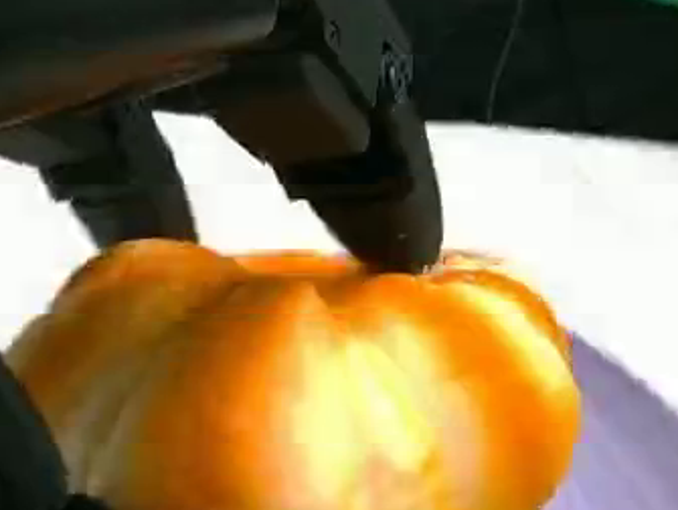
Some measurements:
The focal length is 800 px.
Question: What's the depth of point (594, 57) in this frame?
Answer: About 80.7 cm from the camera.

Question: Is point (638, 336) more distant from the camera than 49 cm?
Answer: no

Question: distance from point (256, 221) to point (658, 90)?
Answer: About 60.2 cm.

